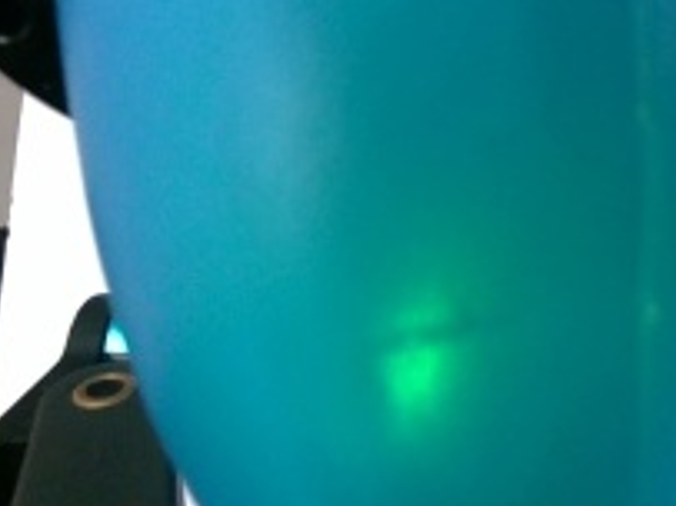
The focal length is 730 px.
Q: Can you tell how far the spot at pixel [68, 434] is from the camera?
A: 7.7 cm.
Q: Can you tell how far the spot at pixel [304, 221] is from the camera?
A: 4.6 cm.
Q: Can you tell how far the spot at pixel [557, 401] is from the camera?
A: 4.6 cm.
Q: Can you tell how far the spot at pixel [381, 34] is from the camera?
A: 4.1 cm.
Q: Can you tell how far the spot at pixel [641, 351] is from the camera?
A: 4.5 cm.
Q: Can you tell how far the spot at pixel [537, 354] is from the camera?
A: 4.6 cm.
